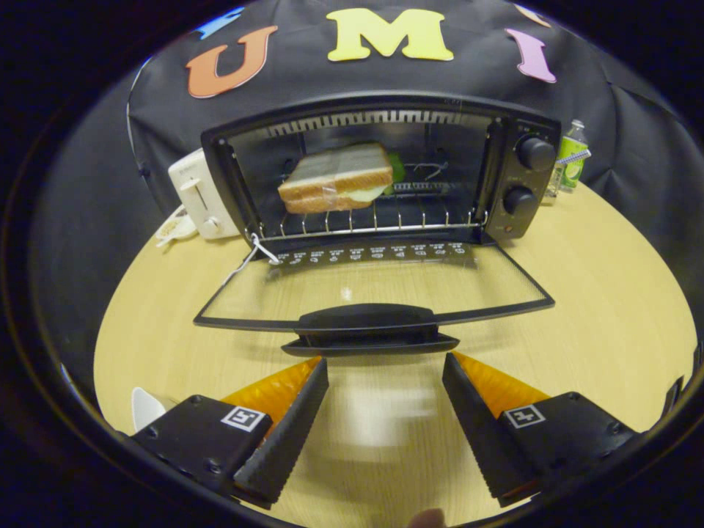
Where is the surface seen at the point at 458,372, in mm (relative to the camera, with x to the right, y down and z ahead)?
(56, 68, 109)

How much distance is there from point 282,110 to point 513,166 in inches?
8.13

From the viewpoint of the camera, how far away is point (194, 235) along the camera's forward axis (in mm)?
379

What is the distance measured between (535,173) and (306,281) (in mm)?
267

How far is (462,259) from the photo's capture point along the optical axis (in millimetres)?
244

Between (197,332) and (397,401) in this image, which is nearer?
(397,401)

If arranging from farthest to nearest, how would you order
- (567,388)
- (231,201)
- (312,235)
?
1. (312,235)
2. (231,201)
3. (567,388)

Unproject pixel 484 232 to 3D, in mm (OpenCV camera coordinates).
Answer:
(144, -41, 234)

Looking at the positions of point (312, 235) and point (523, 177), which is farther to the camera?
point (312, 235)

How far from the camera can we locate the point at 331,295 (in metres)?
0.234

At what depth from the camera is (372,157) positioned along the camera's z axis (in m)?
0.205

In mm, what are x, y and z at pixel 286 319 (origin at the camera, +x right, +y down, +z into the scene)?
(-64, 59, 218)

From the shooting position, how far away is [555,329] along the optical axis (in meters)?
0.159

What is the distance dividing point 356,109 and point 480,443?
0.789 ft

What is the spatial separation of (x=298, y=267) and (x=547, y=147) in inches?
11.51

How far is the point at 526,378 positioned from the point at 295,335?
0.206m

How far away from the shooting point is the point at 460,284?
0.220m

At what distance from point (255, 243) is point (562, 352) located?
33.9cm

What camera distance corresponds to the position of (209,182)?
0.843 ft

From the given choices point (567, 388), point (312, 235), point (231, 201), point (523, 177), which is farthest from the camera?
point (312, 235)

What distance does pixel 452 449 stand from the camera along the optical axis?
10.7 cm

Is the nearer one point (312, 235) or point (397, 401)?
point (397, 401)

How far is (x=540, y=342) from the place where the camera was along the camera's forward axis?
0.155 metres
